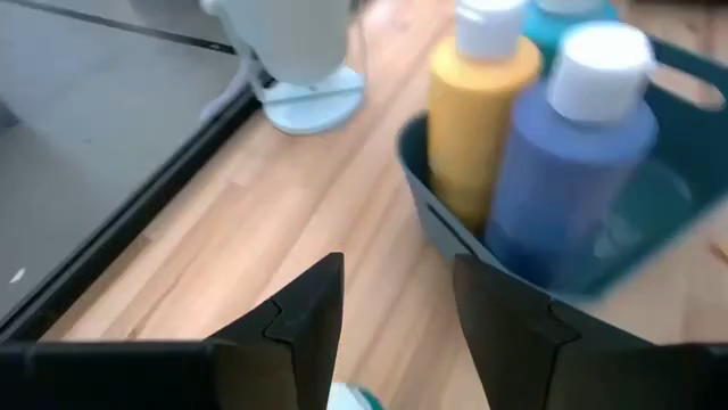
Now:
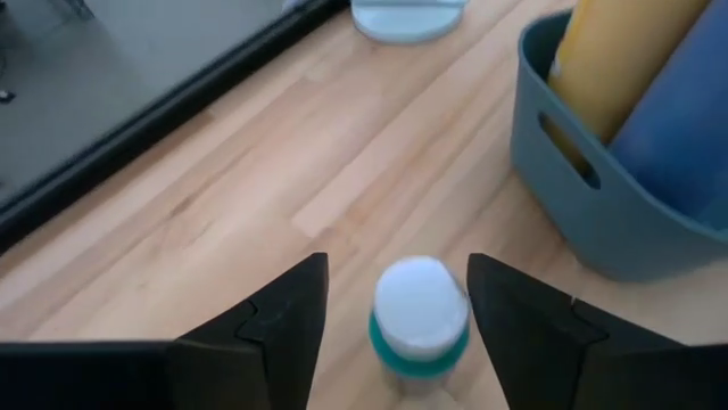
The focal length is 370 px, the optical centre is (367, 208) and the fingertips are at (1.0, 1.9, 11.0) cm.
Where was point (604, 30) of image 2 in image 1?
[452, 144]
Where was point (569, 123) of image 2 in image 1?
[447, 215]
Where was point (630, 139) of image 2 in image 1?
[497, 223]
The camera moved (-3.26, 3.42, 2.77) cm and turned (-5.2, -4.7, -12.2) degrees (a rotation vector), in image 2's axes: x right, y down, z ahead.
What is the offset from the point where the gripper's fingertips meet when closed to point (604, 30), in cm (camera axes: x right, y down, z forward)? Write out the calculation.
Match in image 1: (452, 144)
Lens distortion: small
Corrected for the turn = (452, 144) rotated by (5.2, 4.7, 12.2) degrees = (502, 131)
Parallax in x = 502 - 604 = -102 px
Pixels from centre = 502 - 367 = 135 px
Depth = (focal length * move right - pixels from centre * move ahead) / parallax = (370 * (-3.26) - 135 * 2.77) / (-102) = (-1206.2 - 373.95) / (-102) = -1580.15 / (-102) = 15.5 cm
Right of the camera ~ 10.1 cm
Down from the camera ~ -7.6 cm
From the fingertips = (right, down, depth) - fingertips = (10.1, -7.6, 15.5) - (1.0, 1.9, 11.0) = (9.1, -9.5, 4.5) cm
Between the fingers? no
